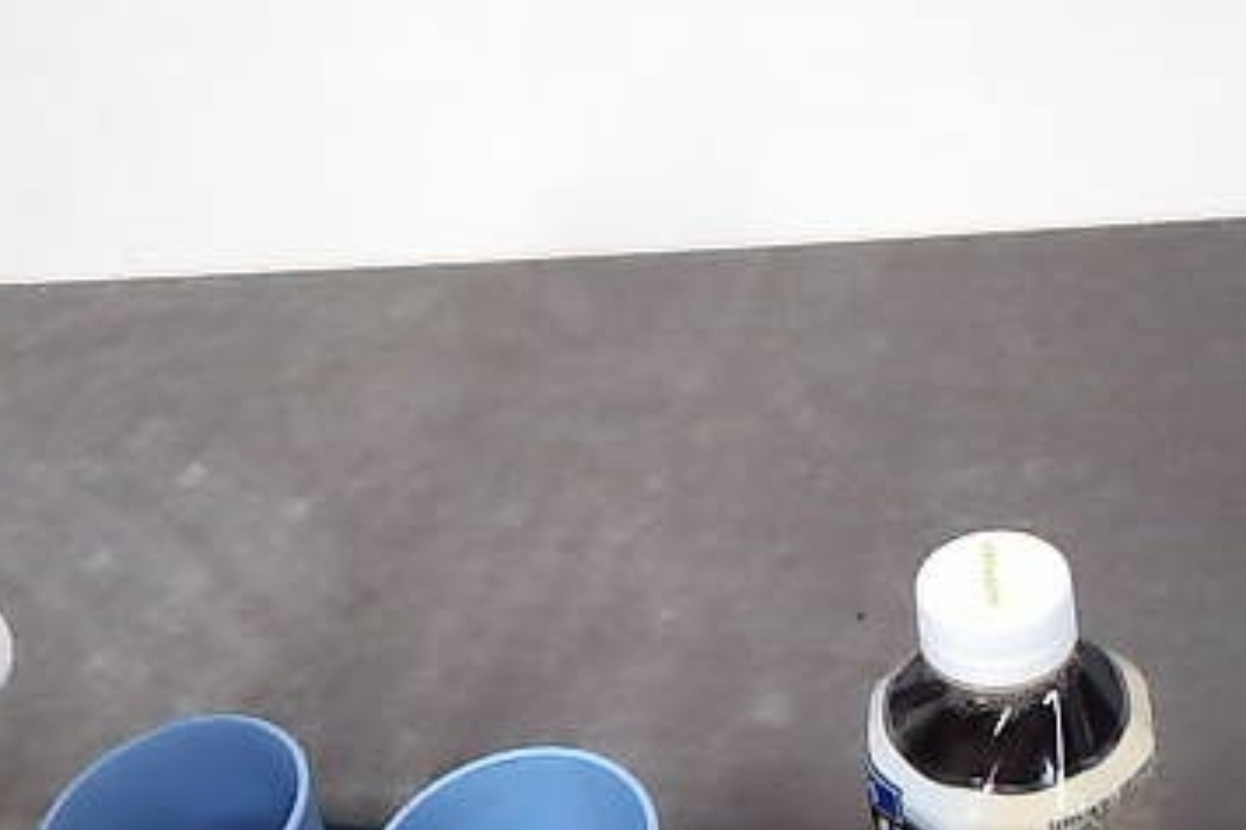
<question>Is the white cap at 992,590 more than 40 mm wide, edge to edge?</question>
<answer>no</answer>
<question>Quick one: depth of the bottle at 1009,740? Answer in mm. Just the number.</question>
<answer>316</answer>
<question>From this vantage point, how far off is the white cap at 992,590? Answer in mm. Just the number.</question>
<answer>311</answer>
